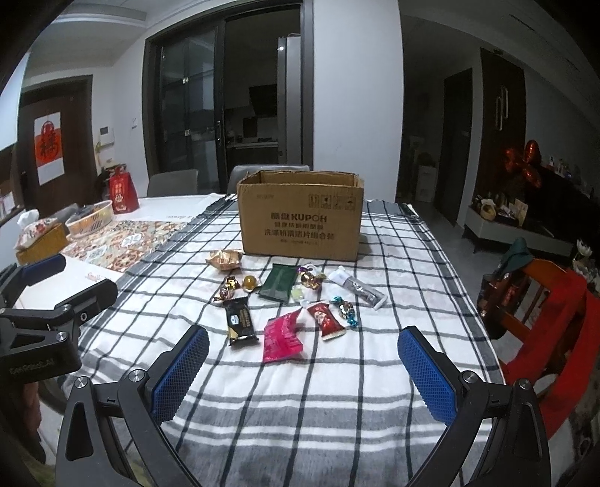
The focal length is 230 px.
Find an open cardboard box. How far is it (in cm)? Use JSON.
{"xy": [302, 215], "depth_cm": 41.7}
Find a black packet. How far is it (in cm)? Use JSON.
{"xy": [240, 320], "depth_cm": 31.2}
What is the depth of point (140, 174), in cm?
176.1
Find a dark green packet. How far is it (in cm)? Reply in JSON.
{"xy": [279, 281], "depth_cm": 39.0}
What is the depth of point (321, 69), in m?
1.145
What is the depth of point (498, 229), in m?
1.714
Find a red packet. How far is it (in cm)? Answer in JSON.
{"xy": [327, 318], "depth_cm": 30.4}
